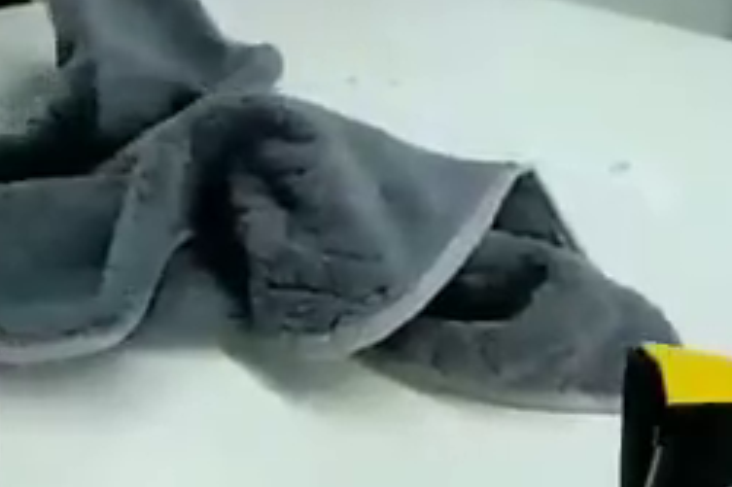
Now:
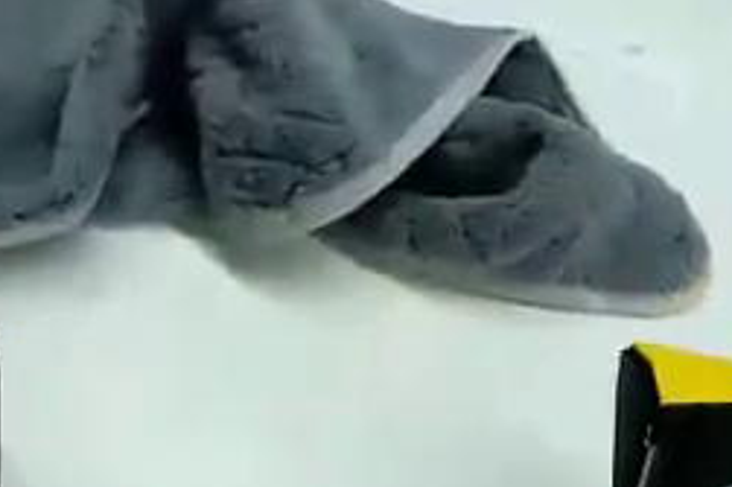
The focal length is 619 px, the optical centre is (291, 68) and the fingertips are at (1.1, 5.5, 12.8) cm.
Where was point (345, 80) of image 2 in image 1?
[377, 220]
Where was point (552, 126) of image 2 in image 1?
[553, 258]
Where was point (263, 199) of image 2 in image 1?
[312, 327]
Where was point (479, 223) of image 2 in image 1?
[492, 342]
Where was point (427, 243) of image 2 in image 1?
[447, 360]
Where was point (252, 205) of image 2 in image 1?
[301, 331]
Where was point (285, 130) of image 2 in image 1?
[331, 267]
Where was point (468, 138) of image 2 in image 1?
[482, 271]
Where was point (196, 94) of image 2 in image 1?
[244, 230]
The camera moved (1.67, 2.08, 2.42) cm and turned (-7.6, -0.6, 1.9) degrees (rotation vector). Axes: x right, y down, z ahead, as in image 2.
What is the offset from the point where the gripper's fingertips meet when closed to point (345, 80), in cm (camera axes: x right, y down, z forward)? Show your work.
In image 1: (377, 220)
Lens distortion: too large to triangulate
Estimated depth ≈ 19.7 cm
Right of the camera = (x − centre x) × depth ÷ focal length = (345 − 291) × 19.7 ÷ 619 = 1.7 cm
Down from the camera = (y − centre y) × depth ÷ focal length = (80 − 68) × 19.7 ÷ 619 = 0.4 cm
From the fingertips = (right, down, depth) − fingertips = (1.7, 0.4, 19.7) − (1.1, 5.5, 12.8) = (0.6, -5.1, 6.9) cm
If I closed now, would that point be between the fingertips? no
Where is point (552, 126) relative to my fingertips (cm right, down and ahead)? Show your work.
In image 1: (553, 258)
Lens distortion: too large to triangulate
Estimated depth ≈ 18.4 cm
Right of the camera ≈ 8.3 cm
Down from the camera ≈ 1.8 cm
From the fingertips = (right, down, depth) − fingertips = (8.3, 1.8, 18.4) − (1.1, 5.5, 12.8) = (7.2, -3.7, 5.6) cm
If I closed now, would that point be between the fingertips? no
